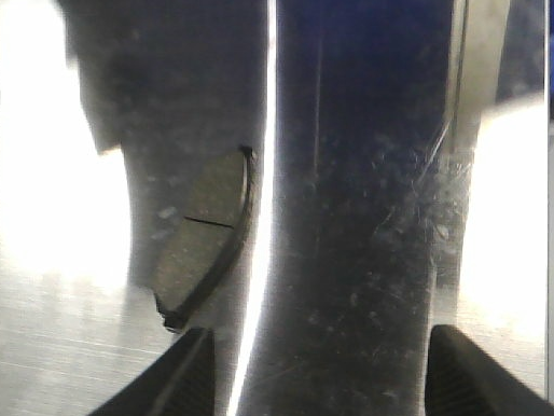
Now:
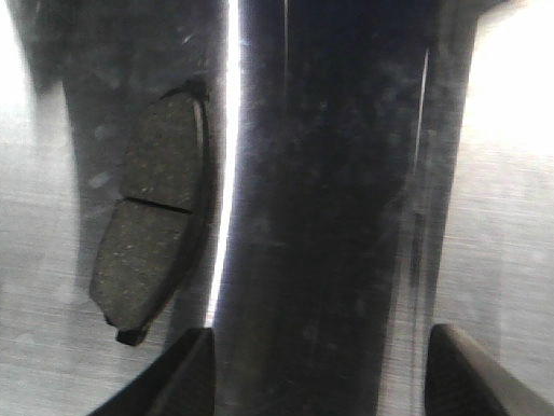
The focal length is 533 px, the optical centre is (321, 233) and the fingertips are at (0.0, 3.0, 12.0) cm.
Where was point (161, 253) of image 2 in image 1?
[207, 255]
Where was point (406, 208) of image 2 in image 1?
[392, 229]
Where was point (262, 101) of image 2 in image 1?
[290, 160]
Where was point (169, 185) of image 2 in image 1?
[219, 209]
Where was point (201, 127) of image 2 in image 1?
[246, 172]
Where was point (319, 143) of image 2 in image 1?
[329, 187]
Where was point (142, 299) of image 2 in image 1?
[189, 286]
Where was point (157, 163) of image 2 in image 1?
[213, 194]
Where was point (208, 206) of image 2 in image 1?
[245, 228]
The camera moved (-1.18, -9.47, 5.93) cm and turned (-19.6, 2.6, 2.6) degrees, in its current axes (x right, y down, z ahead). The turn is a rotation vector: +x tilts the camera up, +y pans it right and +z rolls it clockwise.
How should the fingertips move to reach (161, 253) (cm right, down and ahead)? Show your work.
Same point in image 1: (207, 255)
Lens distortion: small
Without the rotation = (207, 255) rotated by (19.6, -2.6, -2.6) degrees = (172, 73)
Disparity in y = 73 − 253 = -180 px
Pixels from centre = 73 − 233 = -160 px
Depth = (focal length × move down − pixels from centre × move ahead) / disparity = (533 × (-9.47) − (-160) × 5.93) / (-180) = (-5047.51 − (-948.8)) / (-180) = -4098.71 / (-180) = 22.8 cm
Right of the camera = (x − centre x) × depth / focal length = (161 − 321) × 22.8 / 533 = -6.8 cm
Down from the camera = (y − centre y) × depth / focal length = (253 − 233) × 22.8 / 533 = 0.9 cm
From the fingertips = (right, down, depth) − fingertips = (-6.8, 0.9, 22.8) − (0.0, 3.0, 12.0) = (-6.8, -2.1, 10.8) cm
Between the fingers? no
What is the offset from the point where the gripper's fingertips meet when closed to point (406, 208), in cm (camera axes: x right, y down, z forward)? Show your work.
Same point in image 1: (392, 229)
Lens distortion: small
Without the rotation = (392, 229) rotated by (19.6, -2.6, -2.6) degrees = (366, 36)
Disparity in y = 36 − 208 = -172 px
Pixels from centre = 36 − 233 = -197 px
Depth = (focal length × move down − pixels from centre × move ahead) / disparity = (533 × (-9.47) − (-197) × 5.93) / (-172) = (-5047.51 − (-1168.21)) / (-172) = -3879.3 / (-172) = 22.6 cm
Right of the camera = (x − centre x) × depth / focal length = (406 − 321) × 22.6 / 533 = 3.6 cm
Down from the camera = (y − centre y) × depth / focal length = (208 − 233) × 22.6 / 533 = -1.1 cm
From the fingertips = (right, down, depth) − fingertips = (3.6, -1.1, 22.6) − (0.0, 3.0, 12.0) = (3.6, -4.1, 10.6) cm
Between the fingers? no
